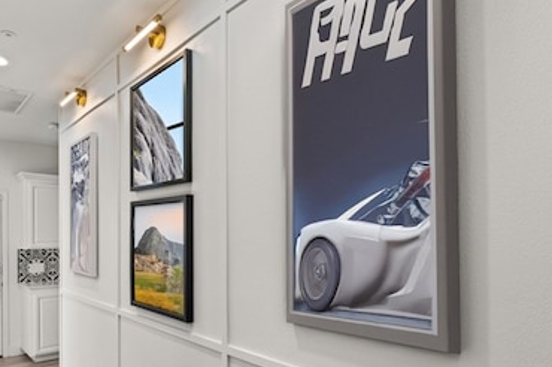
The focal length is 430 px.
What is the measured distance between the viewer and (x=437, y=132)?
3.68ft

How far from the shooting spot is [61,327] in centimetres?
349

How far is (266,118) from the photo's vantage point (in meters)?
1.67

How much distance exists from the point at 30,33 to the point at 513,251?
2.72m

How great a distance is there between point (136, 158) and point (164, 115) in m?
0.38

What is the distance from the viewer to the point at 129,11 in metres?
2.40

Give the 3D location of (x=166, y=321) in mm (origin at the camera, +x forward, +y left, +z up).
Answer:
(2113, 576, -723)

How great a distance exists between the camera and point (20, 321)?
4760 mm

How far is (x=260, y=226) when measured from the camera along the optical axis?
164cm

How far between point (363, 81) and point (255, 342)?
102cm

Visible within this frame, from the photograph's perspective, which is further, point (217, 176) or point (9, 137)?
point (9, 137)

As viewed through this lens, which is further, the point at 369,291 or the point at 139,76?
the point at 139,76

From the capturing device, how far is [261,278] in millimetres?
1617

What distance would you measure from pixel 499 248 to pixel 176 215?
4.73ft

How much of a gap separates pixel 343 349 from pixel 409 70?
839mm

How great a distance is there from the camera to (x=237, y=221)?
1741mm

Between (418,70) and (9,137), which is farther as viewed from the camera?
(9,137)

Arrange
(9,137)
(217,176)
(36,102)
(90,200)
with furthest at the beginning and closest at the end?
(9,137) > (36,102) > (90,200) > (217,176)

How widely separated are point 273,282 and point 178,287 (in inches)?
26.2

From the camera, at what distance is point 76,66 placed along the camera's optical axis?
120 inches

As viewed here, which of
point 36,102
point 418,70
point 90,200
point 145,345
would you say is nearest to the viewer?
point 418,70

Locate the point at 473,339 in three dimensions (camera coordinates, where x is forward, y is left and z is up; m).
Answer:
(1.05, -0.48, -0.39)

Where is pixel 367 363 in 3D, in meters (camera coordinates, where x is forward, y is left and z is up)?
(1.25, -0.27, -0.54)
